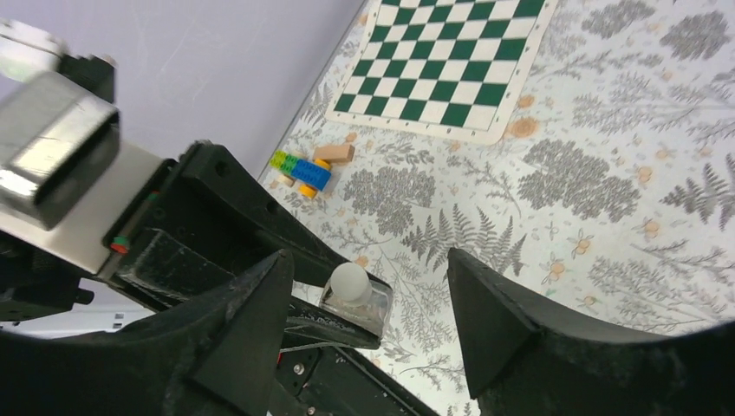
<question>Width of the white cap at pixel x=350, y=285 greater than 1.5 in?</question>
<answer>nope</answer>
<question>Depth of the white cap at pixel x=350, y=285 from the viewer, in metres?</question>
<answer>0.175</answer>
